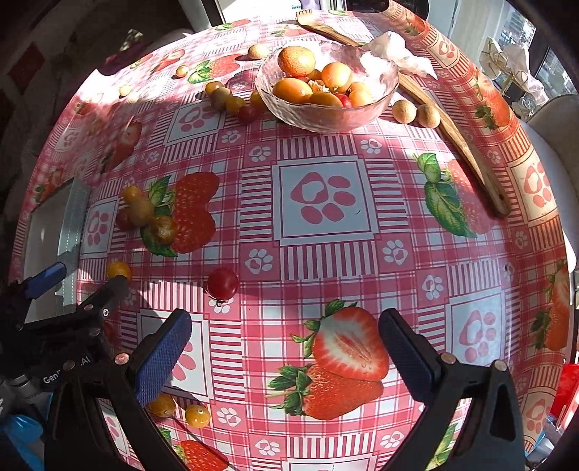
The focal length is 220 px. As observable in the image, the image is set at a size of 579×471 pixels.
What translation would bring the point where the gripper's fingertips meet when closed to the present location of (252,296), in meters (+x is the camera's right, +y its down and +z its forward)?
(-0.023, -0.002, 0.024)

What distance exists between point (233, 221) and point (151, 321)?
113mm

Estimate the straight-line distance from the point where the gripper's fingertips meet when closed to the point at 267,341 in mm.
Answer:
35

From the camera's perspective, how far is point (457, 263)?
0.447 ft

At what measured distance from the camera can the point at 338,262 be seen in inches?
5.93

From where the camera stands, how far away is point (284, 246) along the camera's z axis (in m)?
0.159

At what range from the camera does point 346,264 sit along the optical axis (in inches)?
5.89

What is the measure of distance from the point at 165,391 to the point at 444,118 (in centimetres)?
37.7

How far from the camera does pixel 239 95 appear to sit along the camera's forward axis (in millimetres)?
212

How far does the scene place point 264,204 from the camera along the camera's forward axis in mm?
170

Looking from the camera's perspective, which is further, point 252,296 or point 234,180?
point 234,180

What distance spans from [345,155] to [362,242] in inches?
3.01

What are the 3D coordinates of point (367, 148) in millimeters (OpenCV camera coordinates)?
(72, -85, 170)

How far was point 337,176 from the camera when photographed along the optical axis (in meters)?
0.167

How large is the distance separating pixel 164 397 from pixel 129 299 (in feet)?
0.308

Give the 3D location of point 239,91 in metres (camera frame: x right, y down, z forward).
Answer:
(-0.052, -0.186, 0.214)

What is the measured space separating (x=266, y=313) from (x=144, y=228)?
0.461 feet

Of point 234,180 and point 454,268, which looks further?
point 234,180

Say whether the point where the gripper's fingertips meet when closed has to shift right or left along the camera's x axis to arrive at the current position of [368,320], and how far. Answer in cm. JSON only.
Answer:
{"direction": "right", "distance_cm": 5.6}

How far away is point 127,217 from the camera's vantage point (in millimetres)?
172

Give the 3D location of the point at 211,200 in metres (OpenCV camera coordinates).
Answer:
(-0.061, -0.040, 0.178)

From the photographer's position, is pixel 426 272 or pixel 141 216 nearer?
pixel 426 272

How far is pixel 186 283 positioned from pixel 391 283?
0.154 metres

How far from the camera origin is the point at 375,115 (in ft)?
0.471

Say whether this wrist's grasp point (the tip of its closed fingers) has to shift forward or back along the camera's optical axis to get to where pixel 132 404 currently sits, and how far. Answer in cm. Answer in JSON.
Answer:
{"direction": "back", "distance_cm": 8.7}
